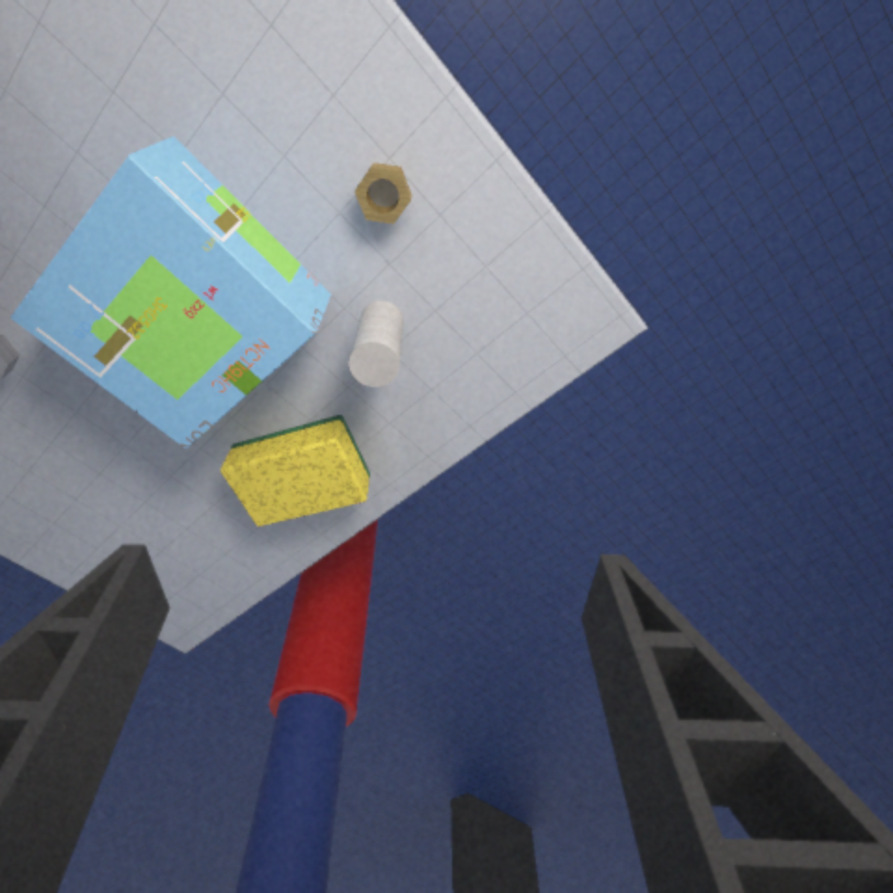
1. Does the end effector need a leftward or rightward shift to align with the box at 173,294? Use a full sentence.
From the hand's current position, the box at 173,294 is to the left.
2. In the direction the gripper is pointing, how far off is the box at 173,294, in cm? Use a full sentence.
The fingertips would draw level with the box at 173,294 after a forward move of 20.9 cm.
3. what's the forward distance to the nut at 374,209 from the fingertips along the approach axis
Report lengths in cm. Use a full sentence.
In the gripper's forward direction, the gap from the tips to the nut at 374,209 measures 25.2 cm.
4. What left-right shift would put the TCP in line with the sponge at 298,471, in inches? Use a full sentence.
The left/right displacement of the sponge at 298,471 relative to the tool tip is 2.8 in left.
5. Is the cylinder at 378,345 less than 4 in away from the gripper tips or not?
No.
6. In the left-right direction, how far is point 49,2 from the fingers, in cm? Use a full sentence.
The lateral move that lines the hand up with point 49,2 is 16.6 cm left.
